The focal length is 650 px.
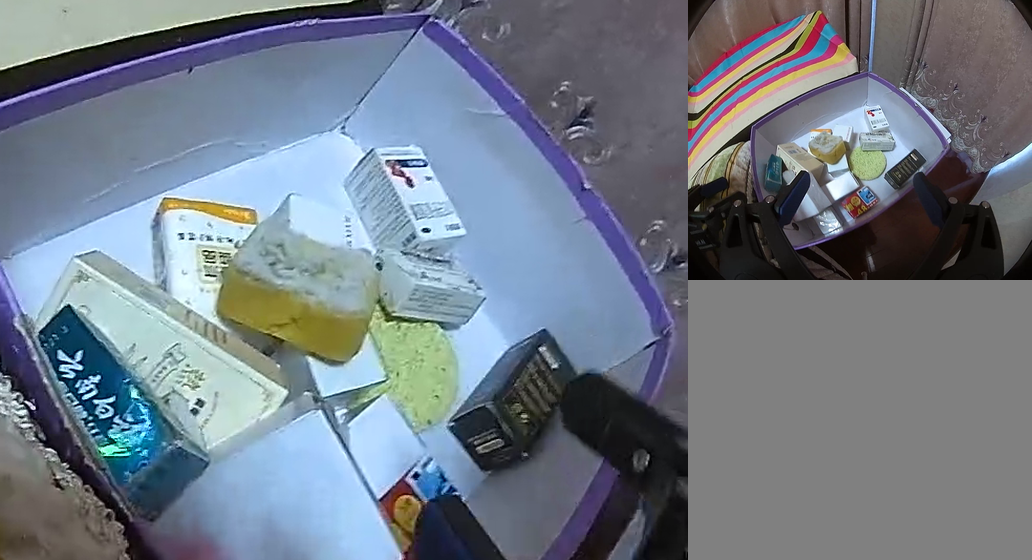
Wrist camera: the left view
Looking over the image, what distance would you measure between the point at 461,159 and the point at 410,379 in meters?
0.147

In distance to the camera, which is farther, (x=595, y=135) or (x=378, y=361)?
(x=595, y=135)

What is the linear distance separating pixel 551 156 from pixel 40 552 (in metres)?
0.352

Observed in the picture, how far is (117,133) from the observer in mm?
255

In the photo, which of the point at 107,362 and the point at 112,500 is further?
the point at 107,362

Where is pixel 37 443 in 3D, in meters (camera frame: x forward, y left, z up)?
(0.140, 0.073, -0.040)

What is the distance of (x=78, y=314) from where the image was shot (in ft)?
0.680

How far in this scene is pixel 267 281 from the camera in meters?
0.267

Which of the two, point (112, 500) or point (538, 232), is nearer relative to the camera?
point (112, 500)

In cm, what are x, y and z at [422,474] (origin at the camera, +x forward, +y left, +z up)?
(31.0, -4.2, -9.5)

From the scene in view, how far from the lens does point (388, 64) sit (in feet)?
1.308

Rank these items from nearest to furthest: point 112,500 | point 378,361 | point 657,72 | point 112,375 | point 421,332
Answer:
point 112,500, point 112,375, point 378,361, point 421,332, point 657,72

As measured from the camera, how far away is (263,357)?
25.6 centimetres

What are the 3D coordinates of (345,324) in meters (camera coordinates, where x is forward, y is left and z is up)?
(0.271, -0.001, -0.018)

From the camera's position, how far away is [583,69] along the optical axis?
899 mm

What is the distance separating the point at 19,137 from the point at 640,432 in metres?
0.216

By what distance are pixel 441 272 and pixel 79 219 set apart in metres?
0.200

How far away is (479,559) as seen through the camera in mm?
91

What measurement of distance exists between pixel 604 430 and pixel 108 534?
127 millimetres

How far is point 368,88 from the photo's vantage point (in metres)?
0.412

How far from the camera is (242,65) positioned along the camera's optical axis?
283 millimetres

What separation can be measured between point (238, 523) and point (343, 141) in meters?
0.299

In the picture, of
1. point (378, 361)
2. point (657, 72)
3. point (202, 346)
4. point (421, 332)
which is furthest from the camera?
point (657, 72)
